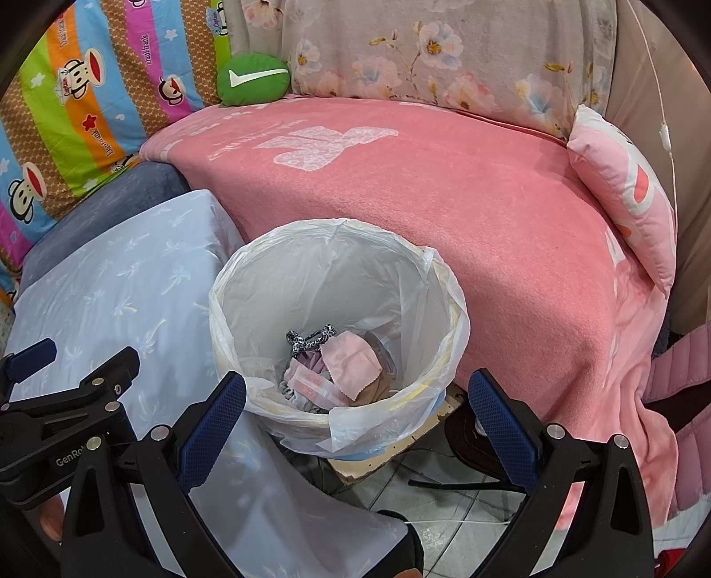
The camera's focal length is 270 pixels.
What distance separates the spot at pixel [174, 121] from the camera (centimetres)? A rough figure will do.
around 80 cm

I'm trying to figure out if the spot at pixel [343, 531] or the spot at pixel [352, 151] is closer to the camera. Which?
the spot at pixel [343, 531]

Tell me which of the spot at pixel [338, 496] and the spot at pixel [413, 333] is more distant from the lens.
the spot at pixel [338, 496]

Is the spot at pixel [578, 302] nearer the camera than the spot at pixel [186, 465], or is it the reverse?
the spot at pixel [186, 465]

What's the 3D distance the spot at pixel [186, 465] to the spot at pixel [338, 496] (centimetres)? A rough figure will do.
around 88 cm

